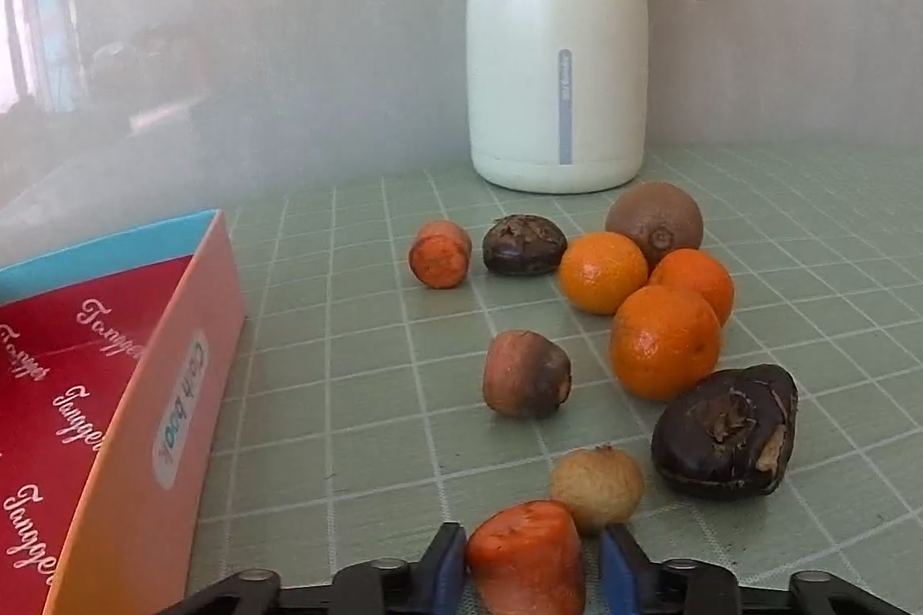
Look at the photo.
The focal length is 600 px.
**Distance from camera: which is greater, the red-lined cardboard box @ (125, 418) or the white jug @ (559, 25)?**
The white jug.

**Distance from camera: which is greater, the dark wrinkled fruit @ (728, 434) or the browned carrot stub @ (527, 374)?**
The browned carrot stub.

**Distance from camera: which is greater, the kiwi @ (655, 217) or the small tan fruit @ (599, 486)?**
The kiwi.

